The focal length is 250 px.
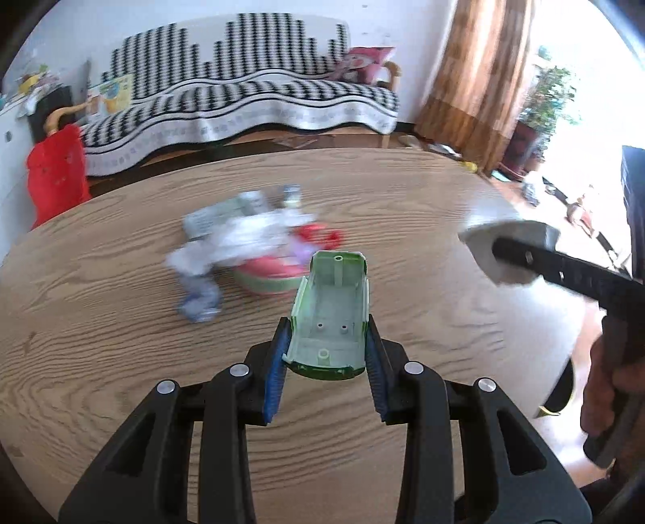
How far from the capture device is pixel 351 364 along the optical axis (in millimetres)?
98

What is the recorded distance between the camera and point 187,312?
181 mm

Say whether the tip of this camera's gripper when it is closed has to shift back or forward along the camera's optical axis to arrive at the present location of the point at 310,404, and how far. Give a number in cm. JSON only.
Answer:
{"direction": "forward", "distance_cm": 3.4}

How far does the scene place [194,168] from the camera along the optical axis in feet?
1.22

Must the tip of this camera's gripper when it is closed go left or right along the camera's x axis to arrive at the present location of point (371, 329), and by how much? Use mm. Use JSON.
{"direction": "right", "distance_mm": 21}

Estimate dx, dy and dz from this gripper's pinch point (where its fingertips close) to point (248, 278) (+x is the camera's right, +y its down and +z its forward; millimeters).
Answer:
(-60, -21, 62)

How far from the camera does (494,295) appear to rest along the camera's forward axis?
254 mm

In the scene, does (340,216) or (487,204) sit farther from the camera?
(487,204)

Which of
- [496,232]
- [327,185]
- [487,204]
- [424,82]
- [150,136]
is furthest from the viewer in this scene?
[424,82]

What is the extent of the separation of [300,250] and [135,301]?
18.1cm

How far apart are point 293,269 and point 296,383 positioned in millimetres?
94

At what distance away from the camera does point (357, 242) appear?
286mm

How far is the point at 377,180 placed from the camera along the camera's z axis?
1.300ft

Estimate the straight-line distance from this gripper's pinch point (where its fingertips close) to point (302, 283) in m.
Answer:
0.03

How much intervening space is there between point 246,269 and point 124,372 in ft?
0.50

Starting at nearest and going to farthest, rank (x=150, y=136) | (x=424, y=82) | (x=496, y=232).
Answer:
(x=496, y=232), (x=150, y=136), (x=424, y=82)

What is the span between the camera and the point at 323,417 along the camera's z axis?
0.520 feet

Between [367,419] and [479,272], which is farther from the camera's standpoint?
[479,272]

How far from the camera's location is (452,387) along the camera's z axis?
66 millimetres

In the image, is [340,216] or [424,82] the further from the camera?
[424,82]

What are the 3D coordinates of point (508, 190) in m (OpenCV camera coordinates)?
(1.565, -0.599, 1.601)

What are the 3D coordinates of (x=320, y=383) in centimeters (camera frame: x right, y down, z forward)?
(-0.2, 9.5, 17.7)

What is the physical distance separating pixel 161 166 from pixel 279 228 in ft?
2.99

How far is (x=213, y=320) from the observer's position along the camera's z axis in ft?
0.66

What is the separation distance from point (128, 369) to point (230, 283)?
0.441 ft

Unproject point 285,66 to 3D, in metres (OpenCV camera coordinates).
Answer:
(-0.215, -1.119, 1.085)

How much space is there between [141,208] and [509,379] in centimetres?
52.3
